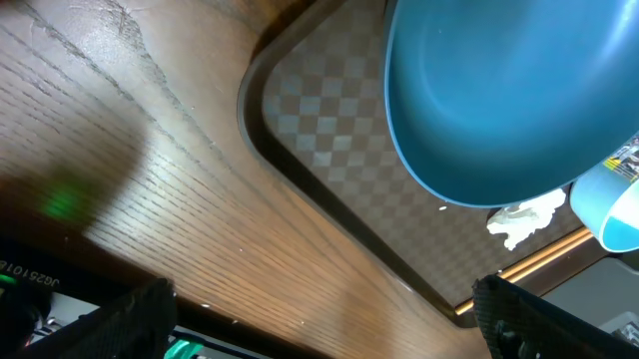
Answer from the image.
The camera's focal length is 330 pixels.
Taken left-right from the claw, the light-blue cup near x=604, y=195 is located 221 mm to the right.
For alignment with the wider light-blue dish near x=511, y=71, the direction of travel is right.
In the wrist camera frame, the gripper points at the wider light-blue dish near x=511, y=71 by going up.
In the gripper's forward direction, the gap from the tips to the wider light-blue dish near x=511, y=71 measures 156 mm.
Along where the gripper points, the separation between its tips and the light-blue cup near x=604, y=195 is 150 mm.
